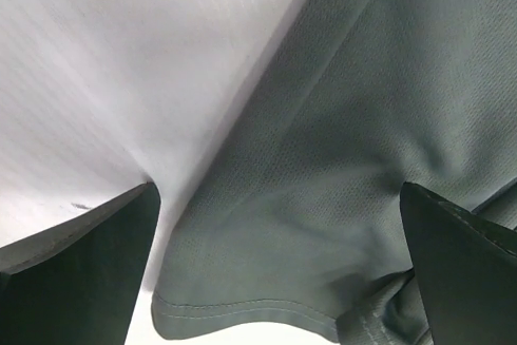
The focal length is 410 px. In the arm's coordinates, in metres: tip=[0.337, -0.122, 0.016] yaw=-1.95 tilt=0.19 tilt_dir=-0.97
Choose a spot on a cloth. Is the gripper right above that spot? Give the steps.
Cloth: pixel (444, 61)
Going straight down, the gripper lands at: (276, 194)
Gap right in the image ≈ 0.048 m
Gap up in the image ≈ 0.053 m
Image right, in the arm's axes = (cos(yaw), sin(yaw)) = (cos(-1.95), sin(-1.95)) = (-0.370, -0.929)
Image up, in the arm's axes = (-sin(yaw), cos(yaw)) = (0.929, -0.370)
Move = gap right × image right + gap up × image up = 0.048 × (-0.370, -0.929) + 0.053 × (0.929, -0.370) = (0.031, -0.064) m
Goal = tip + move = (0.337, -0.122) + (0.031, -0.064) = (0.368, -0.186) m
Distance to move = √(0.031² + (-0.064)²) = 0.071 m
Lined up (within 0.02 m)? 0.071 ≥ 0.02, so no
